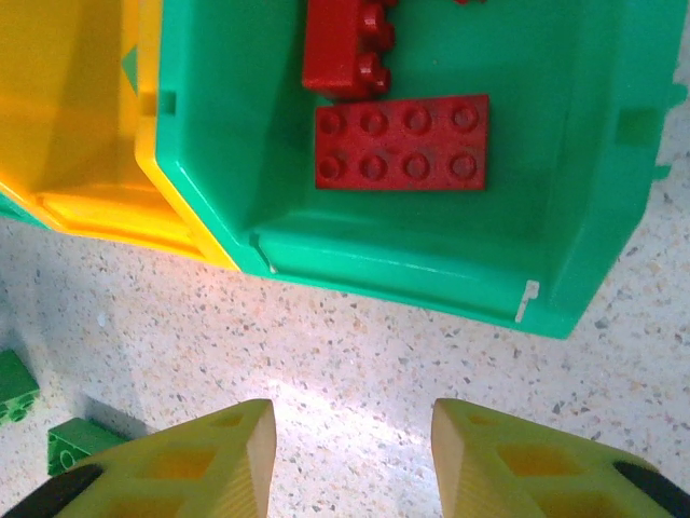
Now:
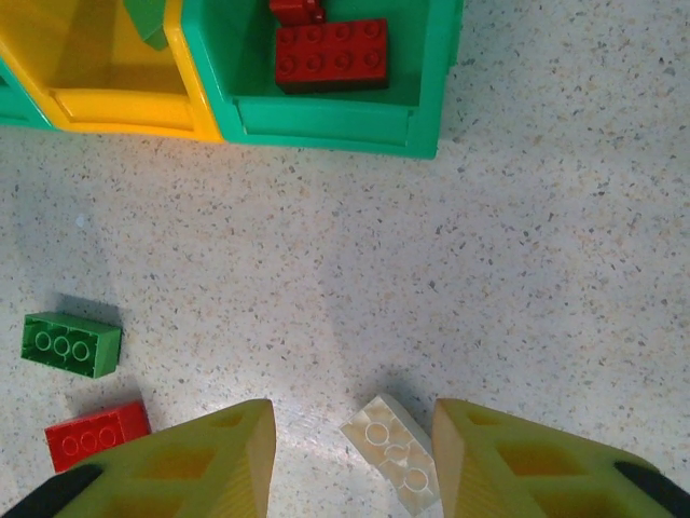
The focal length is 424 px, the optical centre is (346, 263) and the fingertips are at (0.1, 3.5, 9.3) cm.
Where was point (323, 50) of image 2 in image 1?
[387, 147]
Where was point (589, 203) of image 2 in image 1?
out of view
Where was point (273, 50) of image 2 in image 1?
[312, 142]
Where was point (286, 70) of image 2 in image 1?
[329, 176]
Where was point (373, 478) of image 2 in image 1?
out of view
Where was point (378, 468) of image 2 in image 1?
out of view
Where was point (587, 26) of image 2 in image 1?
out of view
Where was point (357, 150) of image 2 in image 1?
[436, 310]
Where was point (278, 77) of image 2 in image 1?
[319, 184]
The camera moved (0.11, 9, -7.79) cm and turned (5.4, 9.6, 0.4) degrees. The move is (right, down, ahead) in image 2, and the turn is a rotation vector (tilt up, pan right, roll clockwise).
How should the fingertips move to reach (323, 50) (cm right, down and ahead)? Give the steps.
Same point in image 1: (387, 147)
Lens distortion: small
With the camera's turn undone = (387, 147) rotated by (-5.4, -9.6, -0.4) degrees = (315, 189)
Shift in y = 189 - 50 = 139 px
Pixels from centre = 189 - 263 = -74 px
Depth = (focal length · move down - pixels from centre · move ahead) / shift = (424 · 9 - (-74) · (-7.79)) / 139 = (3816 - 576.46) / 139 = 3239.54 / 139 = 23.3 cm
Right of the camera = (x - centre x) · depth / focal length = (323 - 346) · 23.3 / 424 = -1.3 cm
Down from the camera = (y - centre y) · depth / focal length = (50 - 263) · 23.3 / 424 = -11.7 cm
From the fingertips = (right, down, depth) - fingertips = (-1.3, -11.7, 23.3) - (0.1, 3.5, 9.3) = (-1.4, -15.2, 14.0) cm
Would the fingertips close on that exact spot? no
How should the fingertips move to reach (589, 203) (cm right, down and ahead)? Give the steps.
Same point in image 1: out of view, so can't triangulate
Estimated depth ≈ 22.6 cm
Right of the camera = (x - centre x) · depth / focal length = (589 - 346) · 22.6 / 424 = 13.0 cm
Down from the camera = (y - centre y) · depth / focal length = (203 - 263) · 22.6 / 424 = -3.2 cm
From the fingertips = (right, down, depth) - fingertips = (13.0, -3.2, 22.6) - (0.1, 3.5, 9.3) = (12.9, -6.7, 13.3) cm
Would the fingertips close on that exact spot? no
